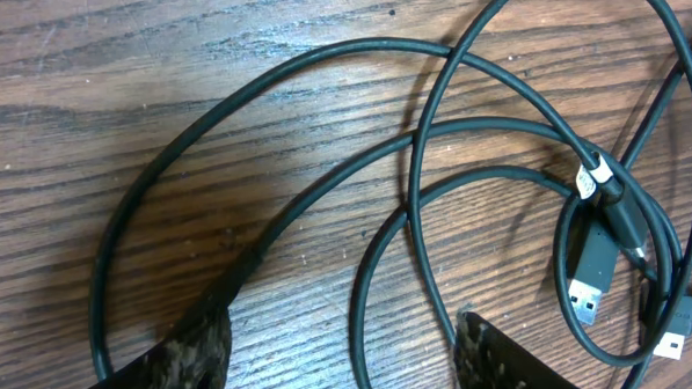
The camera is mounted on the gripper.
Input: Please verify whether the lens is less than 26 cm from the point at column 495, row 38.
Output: Yes.
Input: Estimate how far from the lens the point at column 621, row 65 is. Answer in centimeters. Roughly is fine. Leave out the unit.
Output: 14
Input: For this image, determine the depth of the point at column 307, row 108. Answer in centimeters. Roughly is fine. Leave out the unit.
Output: 11
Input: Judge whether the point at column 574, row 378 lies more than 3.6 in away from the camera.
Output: Yes.
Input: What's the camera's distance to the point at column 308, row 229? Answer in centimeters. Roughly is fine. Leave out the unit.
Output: 11
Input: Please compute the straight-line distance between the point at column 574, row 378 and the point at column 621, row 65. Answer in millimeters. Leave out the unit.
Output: 126
